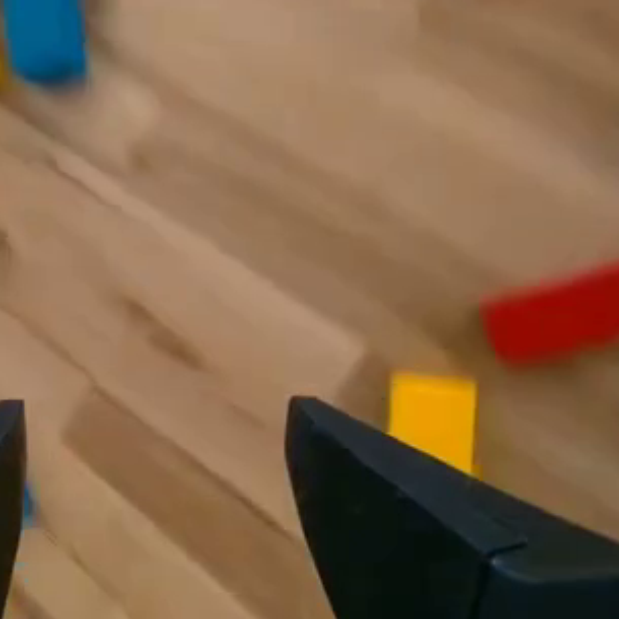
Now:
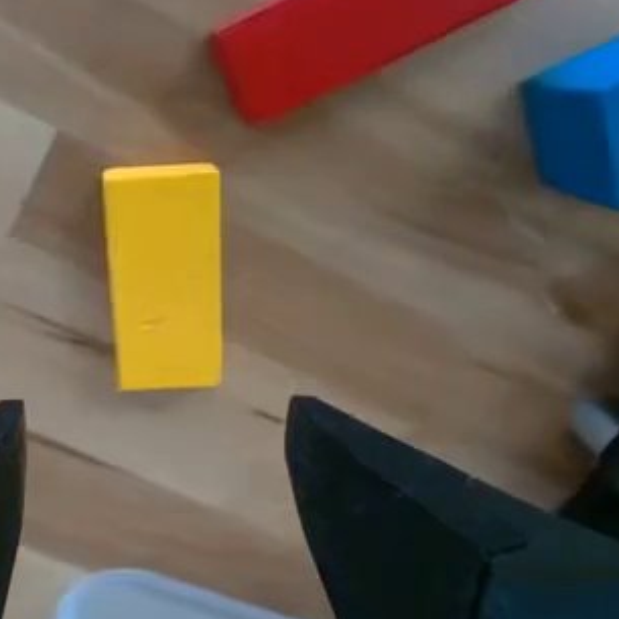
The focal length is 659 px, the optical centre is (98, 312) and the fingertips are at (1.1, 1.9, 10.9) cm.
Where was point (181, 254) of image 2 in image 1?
[440, 435]
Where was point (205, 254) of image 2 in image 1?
[459, 438]
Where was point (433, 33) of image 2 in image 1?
out of view
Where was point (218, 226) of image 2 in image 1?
[472, 418]
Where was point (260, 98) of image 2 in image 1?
[511, 346]
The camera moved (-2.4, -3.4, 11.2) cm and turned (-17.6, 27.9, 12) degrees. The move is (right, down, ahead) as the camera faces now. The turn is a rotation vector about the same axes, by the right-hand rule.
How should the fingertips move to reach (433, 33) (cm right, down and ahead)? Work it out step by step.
In image 1: out of view, so can't triangulate
Depth by eye: about 15.3 cm
Right of the camera = (x - centre x) * depth / focal length = (433 - 98) * 15.3 / 659 = 7.8 cm
Down from the camera = (y - centre y) * depth / focal length = (33 - 312) * 15.3 / 659 = -6.5 cm
Offset = (right, down, depth) - fingertips = (7.8, -6.5, 15.3) - (1.1, 1.9, 10.9) = (6.7, -8.4, 4.4) cm
Would the fingertips close on that exact spot? no
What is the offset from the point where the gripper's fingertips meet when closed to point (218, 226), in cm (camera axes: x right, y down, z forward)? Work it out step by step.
In image 1: (472, 418)
Lens distortion: small
Without the rotation = (472, 418) rotated by (17.6, -27.9, -12) degrees = (111, 172)
Parallax in x = 111 - 218 = -107 px
Pixels from centre = 111 - 98 = 13 px
Depth = (focal length * move right - pixels from centre * move ahead) / parallax = (659 * (-2.4) - 13 * 11.2) / (-107) = (-1581.6 - 145.6) / (-107) = -1727.2 / (-107) = 16.1 cm
Right of the camera = (x - centre x) * depth / focal length = (218 - 98) * 16.1 / 659 = 2.9 cm
Down from the camera = (y - centre y) * depth / focal length = (226 - 312) * 16.1 / 659 = -2.1 cm
Offset = (right, down, depth) - fingertips = (2.9, -2.1, 16.1) - (1.1, 1.9, 10.9) = (1.8, -4.0, 5.2) cm
Would the fingertips close on that exact spot? no
